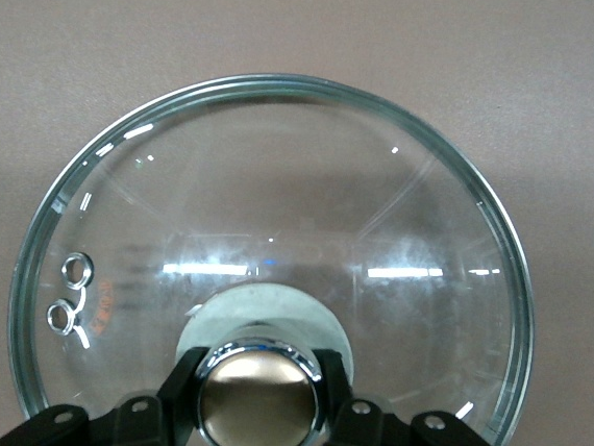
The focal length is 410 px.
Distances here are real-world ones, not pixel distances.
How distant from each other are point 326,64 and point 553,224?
14.7 centimetres

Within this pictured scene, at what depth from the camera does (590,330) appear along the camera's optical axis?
0.228 meters

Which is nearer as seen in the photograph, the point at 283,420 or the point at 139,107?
the point at 283,420

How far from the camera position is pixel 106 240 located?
19.2 centimetres

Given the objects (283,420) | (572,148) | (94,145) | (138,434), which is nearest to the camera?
(138,434)

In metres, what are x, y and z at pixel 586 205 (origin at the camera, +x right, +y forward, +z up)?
(0.154, 0.217, 0.009)

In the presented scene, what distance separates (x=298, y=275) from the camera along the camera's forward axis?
0.197 meters

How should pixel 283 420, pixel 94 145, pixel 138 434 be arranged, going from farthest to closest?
pixel 94 145, pixel 283 420, pixel 138 434

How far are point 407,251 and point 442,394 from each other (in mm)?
79

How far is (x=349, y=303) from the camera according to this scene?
0.659 feet

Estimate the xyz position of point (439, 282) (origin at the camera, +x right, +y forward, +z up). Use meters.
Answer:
(0.071, 0.204, -0.030)

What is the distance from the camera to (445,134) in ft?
0.678

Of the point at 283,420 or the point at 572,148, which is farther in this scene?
the point at 572,148

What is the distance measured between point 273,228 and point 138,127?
7.9 centimetres

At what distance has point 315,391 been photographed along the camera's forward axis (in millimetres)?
124

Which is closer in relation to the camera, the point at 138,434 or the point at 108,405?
the point at 138,434

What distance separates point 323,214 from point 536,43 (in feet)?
0.444

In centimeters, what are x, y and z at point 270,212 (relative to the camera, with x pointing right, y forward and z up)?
(-1.3, 19.6, 0.5)

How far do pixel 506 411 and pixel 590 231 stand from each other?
0.355ft

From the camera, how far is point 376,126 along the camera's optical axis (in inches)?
7.68

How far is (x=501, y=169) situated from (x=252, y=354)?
16.4 cm

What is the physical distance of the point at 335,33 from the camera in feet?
0.643

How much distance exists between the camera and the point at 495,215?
7.49 inches
